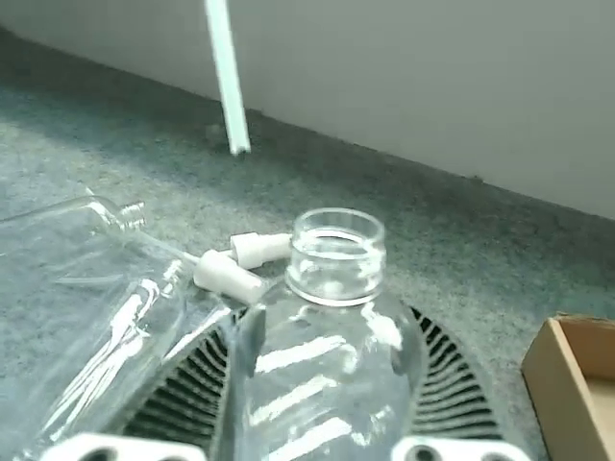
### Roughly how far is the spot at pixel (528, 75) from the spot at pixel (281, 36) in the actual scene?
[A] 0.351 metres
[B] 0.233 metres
[B] 0.233 metres

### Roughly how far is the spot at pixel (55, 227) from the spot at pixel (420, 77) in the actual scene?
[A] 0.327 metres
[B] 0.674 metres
[A] 0.327 metres

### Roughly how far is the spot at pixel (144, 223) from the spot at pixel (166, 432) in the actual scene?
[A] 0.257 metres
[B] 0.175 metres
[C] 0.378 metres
[A] 0.257 metres

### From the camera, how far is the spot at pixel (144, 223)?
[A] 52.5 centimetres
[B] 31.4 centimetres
[B] 31.4 centimetres

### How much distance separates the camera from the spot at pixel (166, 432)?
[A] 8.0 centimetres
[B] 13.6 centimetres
[A] 8.0 centimetres

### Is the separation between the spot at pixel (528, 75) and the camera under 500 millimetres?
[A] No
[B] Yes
[B] Yes

